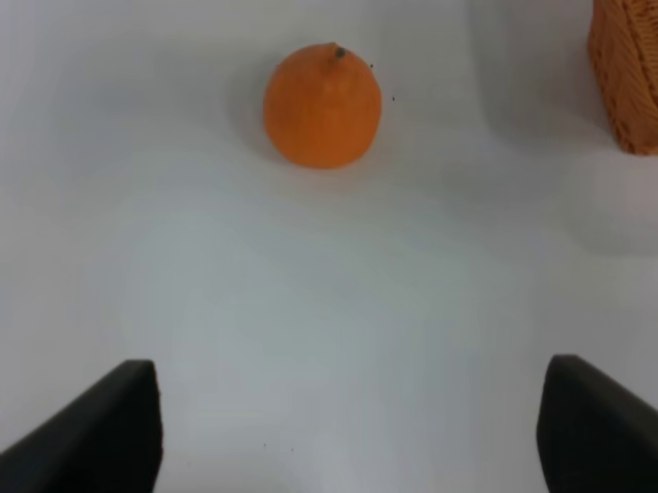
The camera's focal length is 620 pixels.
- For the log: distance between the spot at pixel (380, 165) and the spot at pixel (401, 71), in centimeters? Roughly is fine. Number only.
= 8
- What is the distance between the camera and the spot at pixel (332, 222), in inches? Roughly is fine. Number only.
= 17
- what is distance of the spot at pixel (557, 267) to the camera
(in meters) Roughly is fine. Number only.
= 0.43
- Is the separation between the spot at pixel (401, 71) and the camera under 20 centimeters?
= No.
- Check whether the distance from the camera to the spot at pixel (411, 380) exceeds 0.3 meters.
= Yes.
